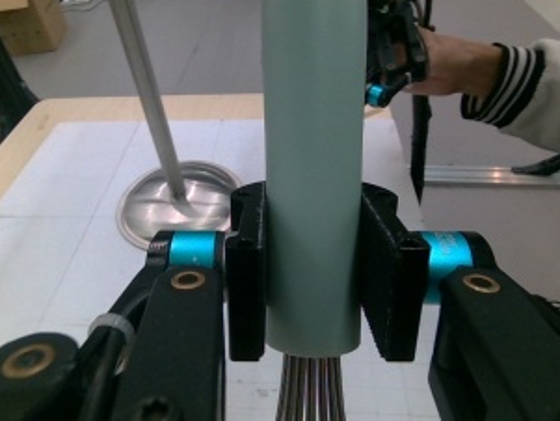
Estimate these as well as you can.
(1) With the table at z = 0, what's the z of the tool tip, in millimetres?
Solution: The tool tip's height over the table is 250 mm.
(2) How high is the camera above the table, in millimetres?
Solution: The camera is 335 mm above the table.
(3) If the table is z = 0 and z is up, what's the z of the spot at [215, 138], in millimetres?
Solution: The spot at [215, 138] is 0 mm above the table.
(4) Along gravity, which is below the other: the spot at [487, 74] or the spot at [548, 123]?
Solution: Of the spot at [487, 74] and the spot at [548, 123], the spot at [548, 123] is lower.
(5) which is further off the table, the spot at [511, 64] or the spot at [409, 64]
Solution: Of the spot at [511, 64] and the spot at [409, 64], the spot at [409, 64] is higher.
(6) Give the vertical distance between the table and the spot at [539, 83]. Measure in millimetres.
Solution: The spot at [539, 83] is 137 mm above the table.
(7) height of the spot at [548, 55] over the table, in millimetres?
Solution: The spot at [548, 55] is 156 mm above the table.
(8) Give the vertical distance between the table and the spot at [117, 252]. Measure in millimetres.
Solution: Measured up from the table, the spot at [117, 252] is at 0 mm.
